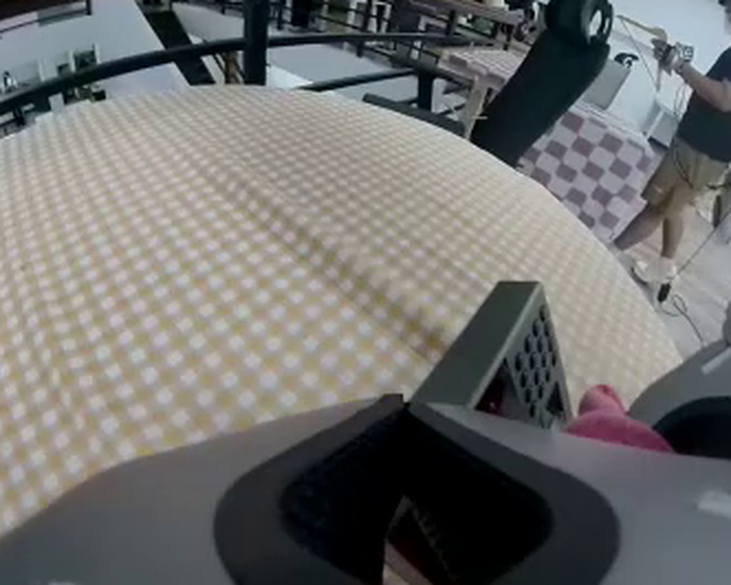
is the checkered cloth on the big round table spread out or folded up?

it's spread out over the table, with a few wrinkles in it.

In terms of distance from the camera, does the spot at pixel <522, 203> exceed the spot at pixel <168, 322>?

Yes

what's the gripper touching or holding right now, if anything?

it looks like it's at the end of a grey-green piece with a panel full of holes, though it's hard to tell if it's actually gripping it.

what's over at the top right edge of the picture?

that's a person in a dark top and tan shorts, standing with some gear in their hands.

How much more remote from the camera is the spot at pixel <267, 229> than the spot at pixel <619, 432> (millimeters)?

~251 mm

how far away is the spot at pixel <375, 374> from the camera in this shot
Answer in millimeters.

~269 mm

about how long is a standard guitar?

a full-size guitar is usually around 1 metre long, or a bit over 3 feet.

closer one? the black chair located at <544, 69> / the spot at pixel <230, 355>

The spot at pixel <230, 355>

